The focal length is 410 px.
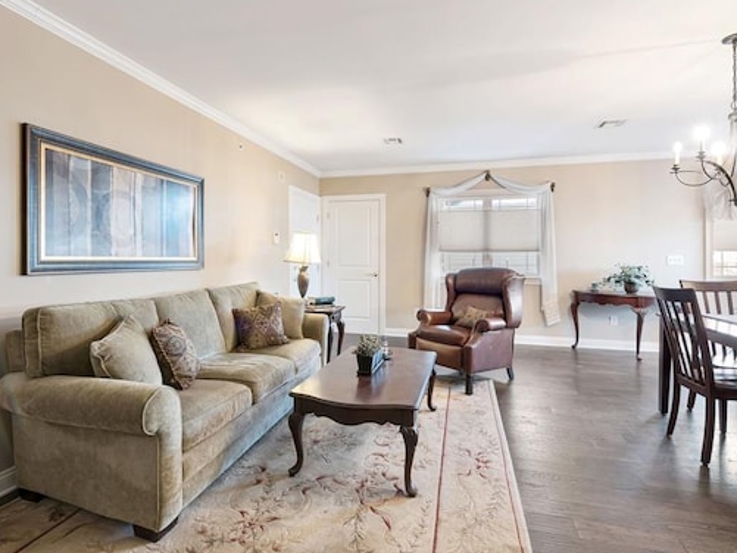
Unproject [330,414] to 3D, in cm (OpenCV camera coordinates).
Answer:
(-19, 68, 202)

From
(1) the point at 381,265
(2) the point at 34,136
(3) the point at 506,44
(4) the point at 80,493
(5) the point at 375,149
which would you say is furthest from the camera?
(1) the point at 381,265

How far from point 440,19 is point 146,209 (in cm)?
229

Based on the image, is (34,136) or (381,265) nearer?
(34,136)

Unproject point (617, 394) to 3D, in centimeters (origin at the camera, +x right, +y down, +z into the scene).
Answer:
(210, 101, 351)

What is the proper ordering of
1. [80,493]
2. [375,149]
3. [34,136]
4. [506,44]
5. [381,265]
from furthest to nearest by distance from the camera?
[381,265], [375,149], [506,44], [34,136], [80,493]

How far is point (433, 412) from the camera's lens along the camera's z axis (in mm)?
3042

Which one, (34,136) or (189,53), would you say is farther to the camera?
(189,53)

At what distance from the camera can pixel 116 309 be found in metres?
2.24

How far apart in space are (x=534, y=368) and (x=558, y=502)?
2.50 m

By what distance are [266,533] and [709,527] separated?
1888mm

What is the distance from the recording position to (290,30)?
2399 millimetres

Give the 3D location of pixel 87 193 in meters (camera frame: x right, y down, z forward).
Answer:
(-1.70, -0.50, 2.41)

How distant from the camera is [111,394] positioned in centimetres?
161

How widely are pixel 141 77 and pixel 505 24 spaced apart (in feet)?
7.97

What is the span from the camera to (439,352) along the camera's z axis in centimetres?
367

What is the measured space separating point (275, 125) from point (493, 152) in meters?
2.71

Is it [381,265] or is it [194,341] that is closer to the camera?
[194,341]

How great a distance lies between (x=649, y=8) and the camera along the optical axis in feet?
7.24

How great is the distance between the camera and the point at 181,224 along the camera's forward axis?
3.24m

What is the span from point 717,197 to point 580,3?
13.4 feet

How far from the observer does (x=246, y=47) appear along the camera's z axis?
260 cm

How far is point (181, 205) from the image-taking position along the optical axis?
3.24 metres
